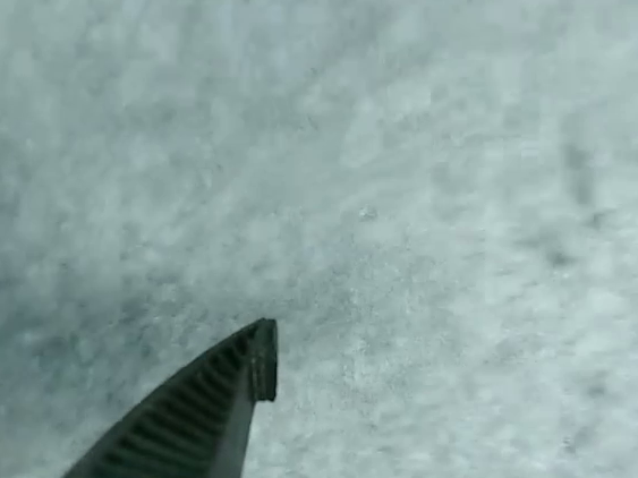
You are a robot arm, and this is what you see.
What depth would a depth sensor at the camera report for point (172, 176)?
17.7 centimeters
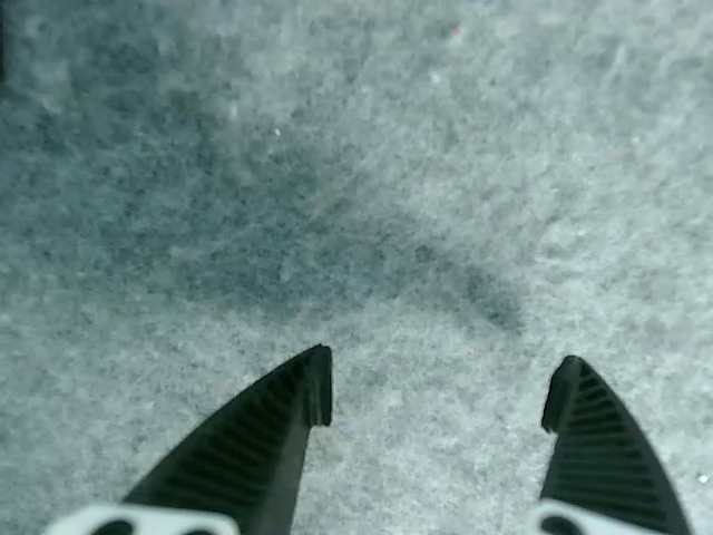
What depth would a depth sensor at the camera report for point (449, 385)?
13.8 centimeters
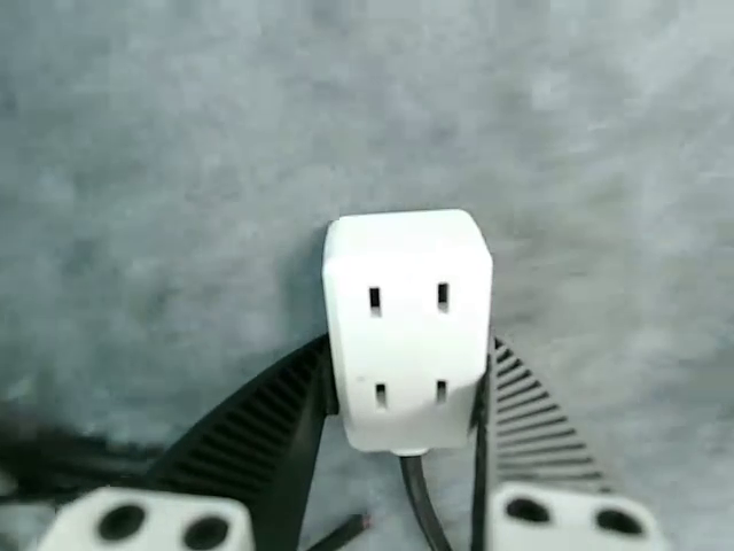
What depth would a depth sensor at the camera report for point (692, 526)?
14.6 centimeters
